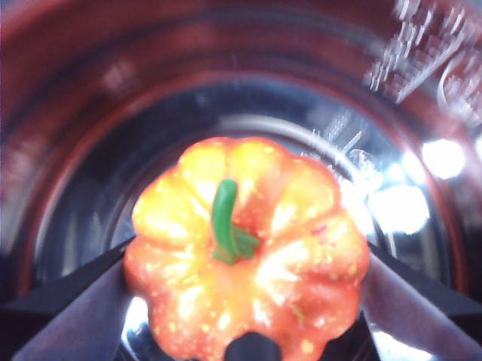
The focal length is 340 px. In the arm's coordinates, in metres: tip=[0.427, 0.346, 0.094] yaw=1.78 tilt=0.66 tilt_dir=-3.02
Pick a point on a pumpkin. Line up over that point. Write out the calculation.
Pumpkin: pixel (245, 282)
Where the gripper would land: (246, 244)
Gap right in the image ≈ -0.003 m
Gap up in the image ≈ -0.015 m
Image right, in the arm's axes = (cos(yaw), sin(yaw)) = (cos(1.78), sin(1.78)) = (-0.208, 0.978)
Image up, in the arm's axes = (-sin(yaw), cos(yaw)) = (-0.978, -0.208)
Move = gap right · image right + gap up · image up = -0.003 · (-0.208, 0.978) + (-0.015) · (-0.978, -0.208) = (0.015, 0.000) m
Goal = tip + move = (0.427, 0.346) + (0.015, 0.000) = (0.442, 0.346) m
Distance to move = √(0.015² + 0.000²) = 0.015 m
Already lined up (within 0.02 m)? 0.015 < 0.02, so yes
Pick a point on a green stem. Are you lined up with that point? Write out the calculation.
Green stem: pixel (227, 226)
Where the gripper would land: (246, 244)
Gap right in the image ≈ -0.009 m
Gap up in the image ≈ 0.000 m
Image right, in the arm's axes = (cos(yaw), sin(yaw)) = (cos(1.78), sin(1.78)) = (-0.208, 0.978)
Image up, in the arm's axes = (-sin(yaw), cos(yaw)) = (-0.978, -0.208)
Move = gap right · image right + gap up · image up = -0.009 · (-0.208, 0.978) + 0.000 · (-0.978, -0.208) = (0.002, -0.009) m
Goal = tip + move = (0.427, 0.346) + (0.002, -0.009) = (0.429, 0.337) m
Distance to move = √(0.002² + (-0.009)²) = 0.009 m
Lined up (within 0.02 m)? 0.009 < 0.02, so yes
